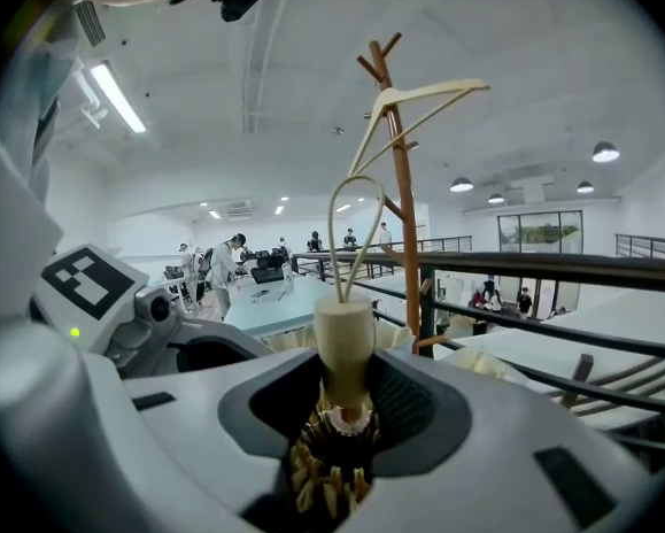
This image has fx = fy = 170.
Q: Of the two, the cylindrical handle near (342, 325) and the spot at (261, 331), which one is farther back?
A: spot at (261, 331)
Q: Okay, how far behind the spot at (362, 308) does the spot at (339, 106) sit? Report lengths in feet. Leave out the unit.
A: 6.7
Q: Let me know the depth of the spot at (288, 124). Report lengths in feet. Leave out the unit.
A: 8.0
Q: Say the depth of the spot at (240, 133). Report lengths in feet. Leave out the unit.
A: 7.8
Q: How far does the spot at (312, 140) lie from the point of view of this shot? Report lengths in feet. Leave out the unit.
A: 9.1
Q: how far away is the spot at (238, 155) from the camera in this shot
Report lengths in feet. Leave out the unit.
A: 8.3
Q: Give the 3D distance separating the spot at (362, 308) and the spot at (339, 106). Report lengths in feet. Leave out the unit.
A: 10.7
